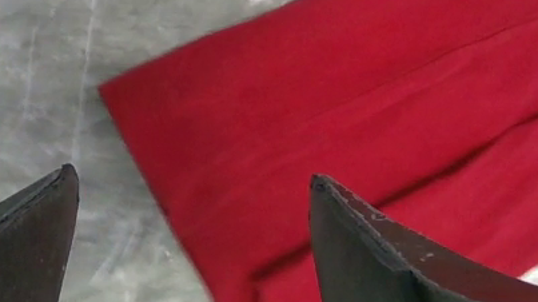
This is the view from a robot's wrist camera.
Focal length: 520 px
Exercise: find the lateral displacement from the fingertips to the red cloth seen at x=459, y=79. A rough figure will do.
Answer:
Right: 0.15m.
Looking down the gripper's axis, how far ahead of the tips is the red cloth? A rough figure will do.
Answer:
0.14m.
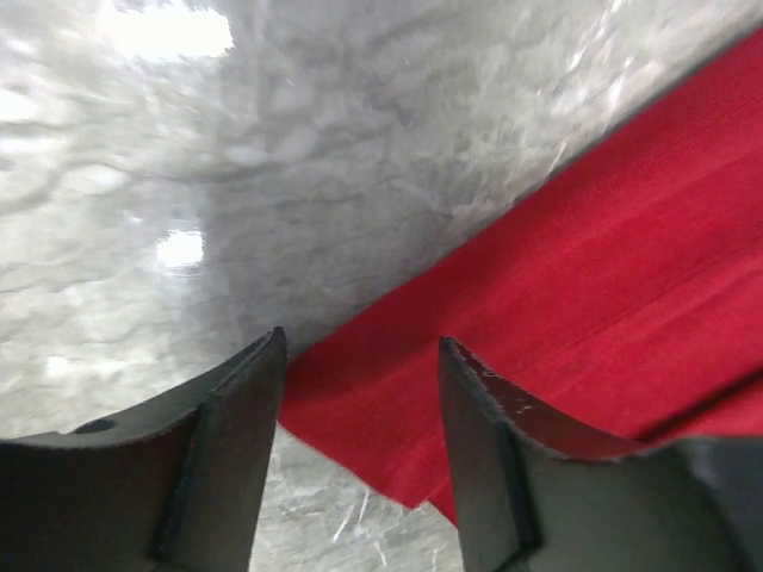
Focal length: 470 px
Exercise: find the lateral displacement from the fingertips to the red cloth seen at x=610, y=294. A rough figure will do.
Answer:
Right: 0.09m.
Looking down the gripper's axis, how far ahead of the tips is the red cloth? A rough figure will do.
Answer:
0.02m.
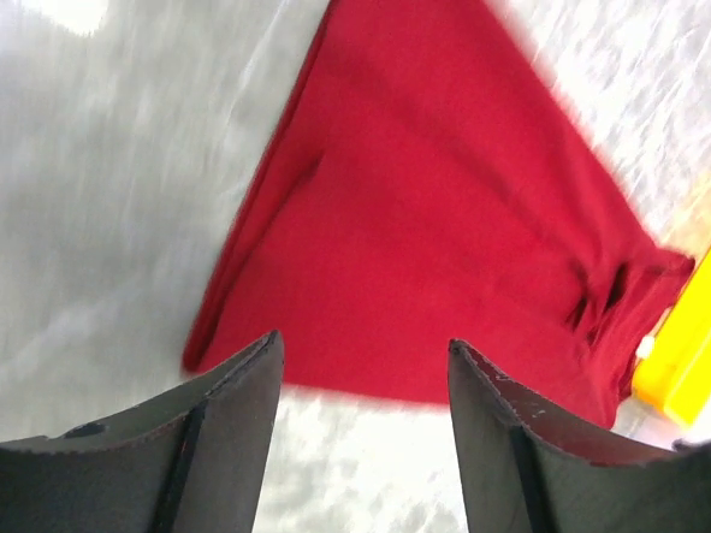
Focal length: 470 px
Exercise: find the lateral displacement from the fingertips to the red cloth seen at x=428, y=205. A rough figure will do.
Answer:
Right: 0.03m.
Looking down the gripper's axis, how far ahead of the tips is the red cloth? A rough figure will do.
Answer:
0.16m.
